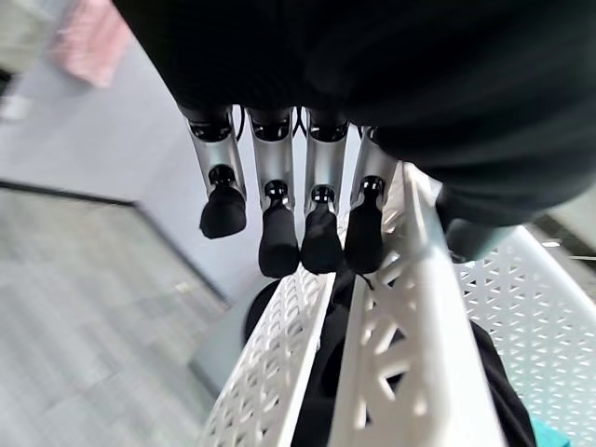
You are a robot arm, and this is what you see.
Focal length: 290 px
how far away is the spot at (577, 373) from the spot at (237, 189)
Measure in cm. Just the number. 34.1
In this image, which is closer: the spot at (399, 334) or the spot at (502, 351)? spot at (399, 334)
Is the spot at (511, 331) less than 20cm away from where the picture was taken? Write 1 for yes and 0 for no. 0
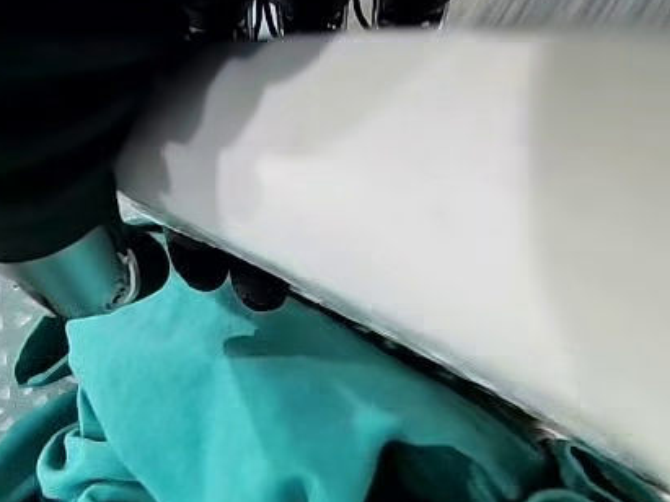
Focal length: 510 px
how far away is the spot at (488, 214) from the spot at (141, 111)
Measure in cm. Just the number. 5.0
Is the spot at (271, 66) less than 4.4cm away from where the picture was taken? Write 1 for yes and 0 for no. 0
